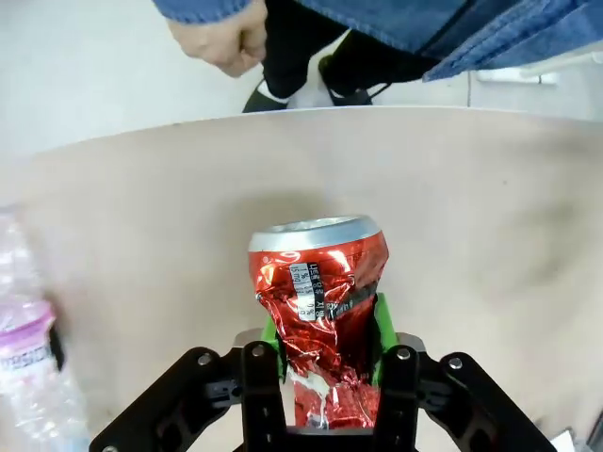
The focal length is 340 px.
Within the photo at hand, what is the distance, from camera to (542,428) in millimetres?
253

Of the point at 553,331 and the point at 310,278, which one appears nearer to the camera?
the point at 310,278

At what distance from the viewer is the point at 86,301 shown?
0.17 metres

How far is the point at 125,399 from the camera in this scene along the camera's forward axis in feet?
0.61

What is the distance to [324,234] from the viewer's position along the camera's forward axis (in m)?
0.11

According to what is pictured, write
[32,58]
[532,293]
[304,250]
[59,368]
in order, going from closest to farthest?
1. [304,250]
2. [59,368]
3. [532,293]
4. [32,58]

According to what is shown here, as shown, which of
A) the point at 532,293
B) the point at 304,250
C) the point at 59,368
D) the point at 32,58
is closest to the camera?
the point at 304,250

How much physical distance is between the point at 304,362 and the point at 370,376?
0.03 meters

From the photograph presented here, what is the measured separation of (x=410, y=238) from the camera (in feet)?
0.62

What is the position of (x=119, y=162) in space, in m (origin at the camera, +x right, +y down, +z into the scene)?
(-0.097, -0.037, 0.162)

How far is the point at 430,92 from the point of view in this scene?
3.433 feet

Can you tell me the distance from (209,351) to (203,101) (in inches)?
35.62

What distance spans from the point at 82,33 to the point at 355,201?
109.9 centimetres

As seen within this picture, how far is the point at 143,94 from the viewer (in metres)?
0.85

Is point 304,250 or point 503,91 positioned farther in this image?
point 503,91

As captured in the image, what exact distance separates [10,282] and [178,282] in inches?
4.82

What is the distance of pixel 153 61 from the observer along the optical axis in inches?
32.87

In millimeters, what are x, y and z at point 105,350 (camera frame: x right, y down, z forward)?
(-122, 74, 179)

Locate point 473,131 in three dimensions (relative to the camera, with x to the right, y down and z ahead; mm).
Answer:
(104, -61, 184)

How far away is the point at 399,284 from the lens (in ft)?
0.64

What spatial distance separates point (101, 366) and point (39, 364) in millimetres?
48

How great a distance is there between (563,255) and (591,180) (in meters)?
0.07
